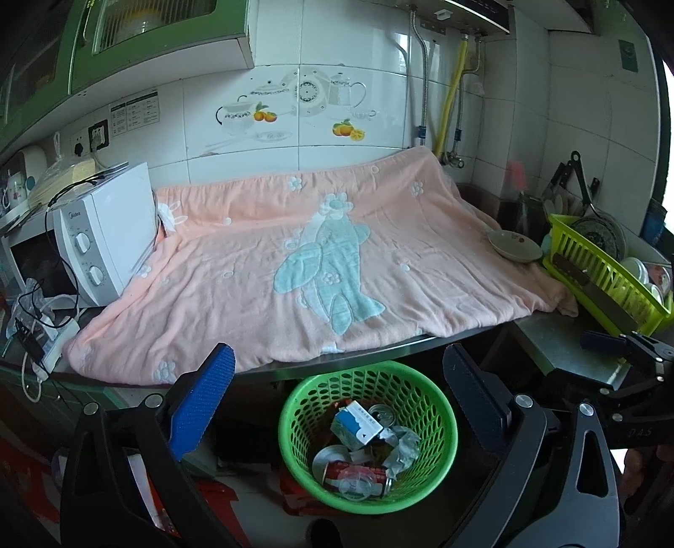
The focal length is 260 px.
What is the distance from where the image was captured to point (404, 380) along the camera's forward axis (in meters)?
0.421

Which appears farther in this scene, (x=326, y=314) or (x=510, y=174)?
(x=510, y=174)

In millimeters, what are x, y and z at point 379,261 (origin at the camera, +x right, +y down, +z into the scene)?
(91, -23, 584)

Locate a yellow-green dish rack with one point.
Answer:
(607, 274)

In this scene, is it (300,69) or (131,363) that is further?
(300,69)

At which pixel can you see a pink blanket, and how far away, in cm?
(320, 261), 57.7 cm

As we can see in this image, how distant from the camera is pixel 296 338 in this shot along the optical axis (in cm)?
37.5

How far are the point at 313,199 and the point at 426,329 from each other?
493 mm

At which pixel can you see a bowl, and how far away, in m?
[514,247], 0.657 m

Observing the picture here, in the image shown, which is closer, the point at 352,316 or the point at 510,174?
the point at 352,316

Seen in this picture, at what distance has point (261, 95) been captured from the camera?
1.833 feet

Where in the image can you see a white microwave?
[105, 236]

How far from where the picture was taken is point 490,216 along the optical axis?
79.0 centimetres

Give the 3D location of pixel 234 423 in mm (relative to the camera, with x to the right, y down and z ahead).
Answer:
(-398, 575, 811)

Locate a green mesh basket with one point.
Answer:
(438,405)

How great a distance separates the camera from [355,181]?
2.407 ft

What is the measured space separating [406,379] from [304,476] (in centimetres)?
23.9

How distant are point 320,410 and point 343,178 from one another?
2.002ft

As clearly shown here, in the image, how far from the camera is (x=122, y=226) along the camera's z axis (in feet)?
1.323

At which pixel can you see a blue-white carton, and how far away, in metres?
(356, 426), 0.330 metres

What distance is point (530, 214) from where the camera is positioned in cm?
68.3

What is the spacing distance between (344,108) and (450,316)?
2.006ft

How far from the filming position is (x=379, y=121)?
681 millimetres
